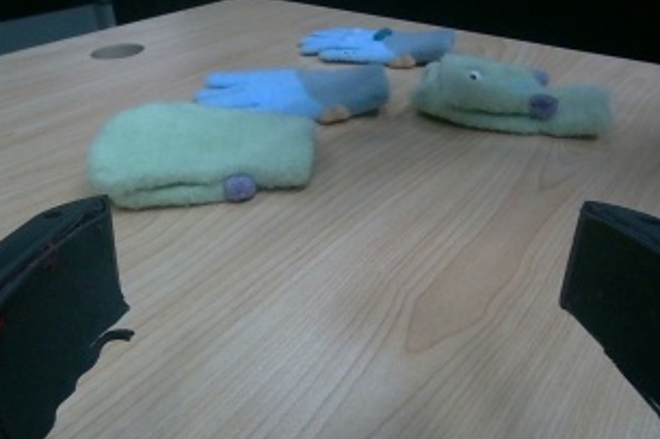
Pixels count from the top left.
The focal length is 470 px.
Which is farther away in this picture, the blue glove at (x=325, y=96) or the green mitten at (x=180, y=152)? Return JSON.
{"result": "blue glove"}
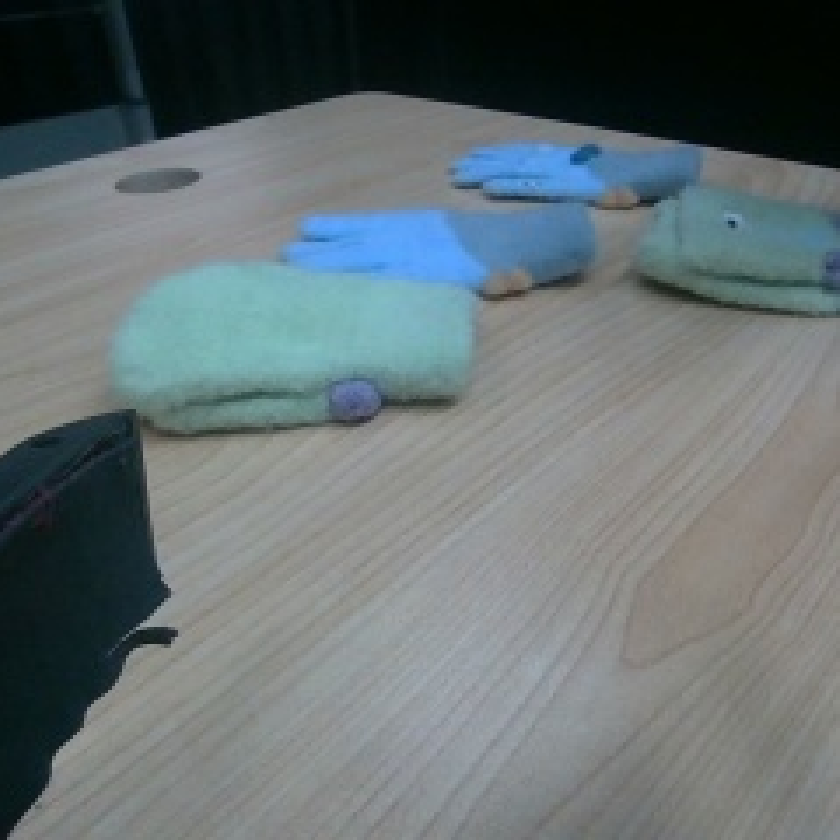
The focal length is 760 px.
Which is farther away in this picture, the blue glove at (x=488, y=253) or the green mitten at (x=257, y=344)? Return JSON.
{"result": "blue glove"}
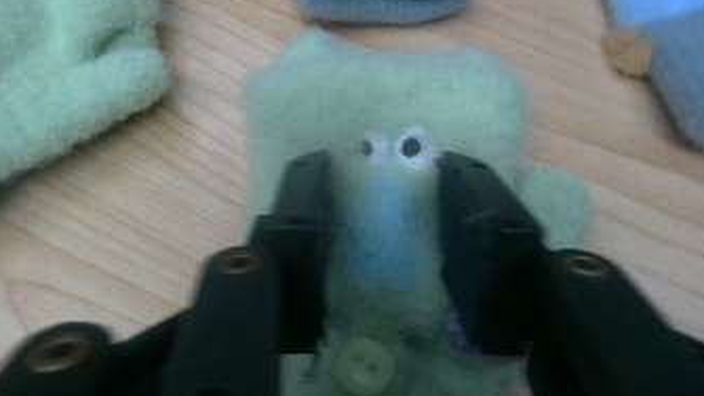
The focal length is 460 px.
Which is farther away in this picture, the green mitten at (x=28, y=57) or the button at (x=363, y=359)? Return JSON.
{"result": "green mitten"}
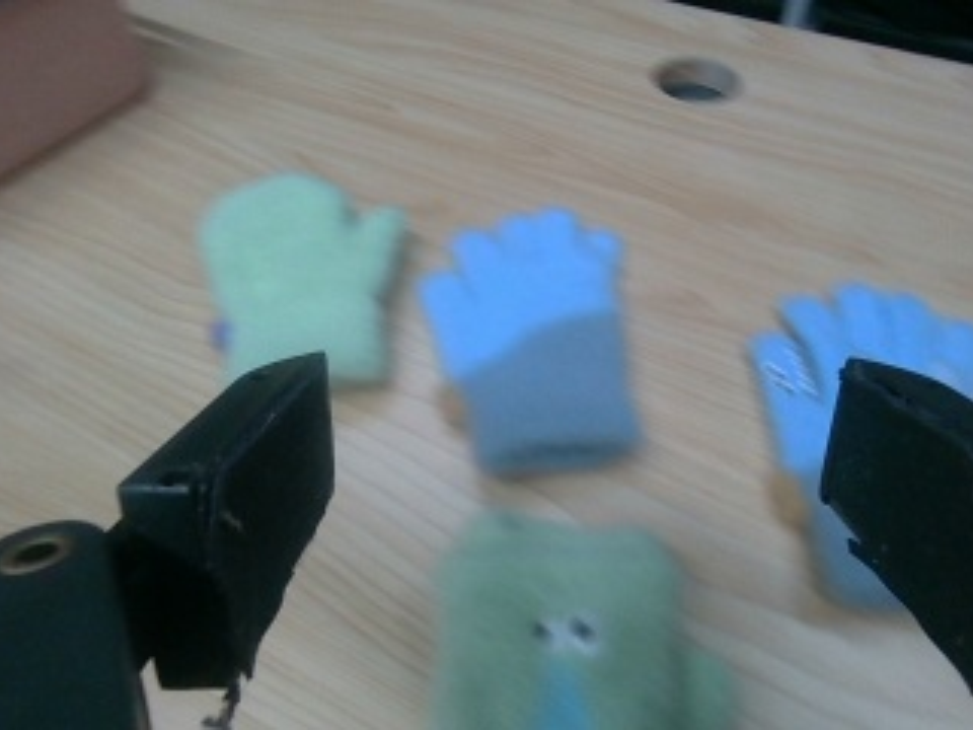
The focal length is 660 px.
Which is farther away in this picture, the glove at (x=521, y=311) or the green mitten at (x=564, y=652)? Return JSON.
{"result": "glove"}
